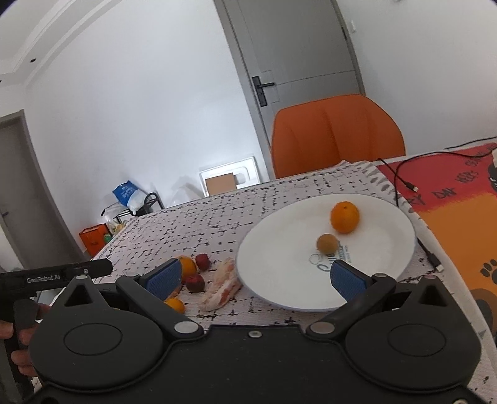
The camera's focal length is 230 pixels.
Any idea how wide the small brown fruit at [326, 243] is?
Approx. 28 mm.
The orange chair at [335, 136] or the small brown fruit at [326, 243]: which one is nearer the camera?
The small brown fruit.
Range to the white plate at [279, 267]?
Approx. 273 mm.
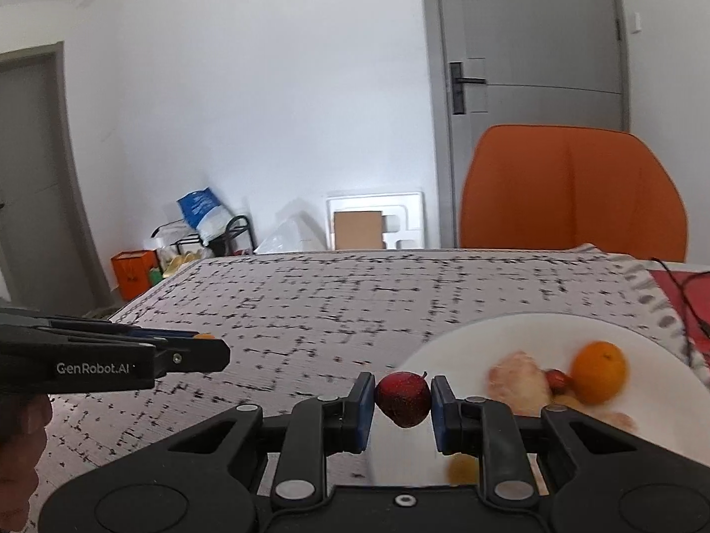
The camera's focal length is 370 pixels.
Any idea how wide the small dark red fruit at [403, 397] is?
Approx. 19 mm.
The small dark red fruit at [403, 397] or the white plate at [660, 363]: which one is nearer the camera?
The small dark red fruit.
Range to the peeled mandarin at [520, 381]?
Approx. 215 mm.
